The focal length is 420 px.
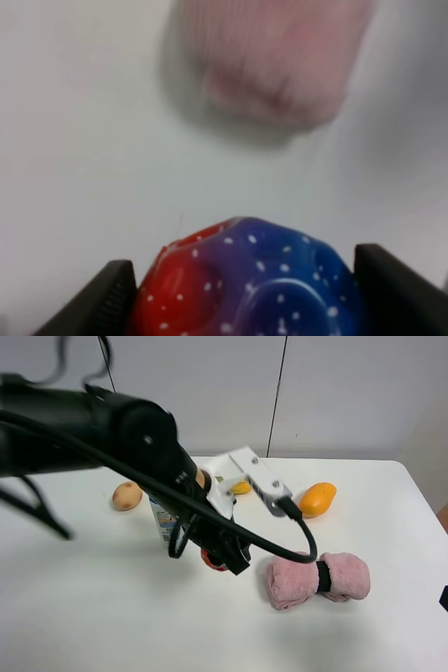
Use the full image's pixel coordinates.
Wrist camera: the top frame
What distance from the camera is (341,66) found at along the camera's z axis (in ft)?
0.714

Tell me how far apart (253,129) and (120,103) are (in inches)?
3.28

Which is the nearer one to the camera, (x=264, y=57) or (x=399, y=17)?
(x=264, y=57)

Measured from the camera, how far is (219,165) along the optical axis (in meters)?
0.267

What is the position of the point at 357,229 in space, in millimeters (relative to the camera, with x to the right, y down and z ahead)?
(85, 41, 272)

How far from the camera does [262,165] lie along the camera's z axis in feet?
0.882

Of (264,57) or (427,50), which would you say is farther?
(427,50)

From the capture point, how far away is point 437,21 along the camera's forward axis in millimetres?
277

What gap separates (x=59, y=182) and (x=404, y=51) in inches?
9.09

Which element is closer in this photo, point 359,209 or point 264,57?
point 264,57

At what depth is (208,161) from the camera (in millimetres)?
267

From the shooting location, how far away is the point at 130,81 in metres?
0.262

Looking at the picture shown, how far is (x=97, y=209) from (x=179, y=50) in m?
0.110

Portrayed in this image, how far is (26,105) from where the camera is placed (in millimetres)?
259

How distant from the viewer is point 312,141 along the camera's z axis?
0.887ft

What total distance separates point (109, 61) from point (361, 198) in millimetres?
178

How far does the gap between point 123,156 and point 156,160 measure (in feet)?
0.066

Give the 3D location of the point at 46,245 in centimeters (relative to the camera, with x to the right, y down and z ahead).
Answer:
(-10.8, 4.9, 26.1)

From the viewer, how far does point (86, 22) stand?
10.34 inches

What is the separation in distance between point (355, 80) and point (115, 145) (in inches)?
6.17

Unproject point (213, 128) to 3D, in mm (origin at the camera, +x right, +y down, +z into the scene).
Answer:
(-6, -23, 266)
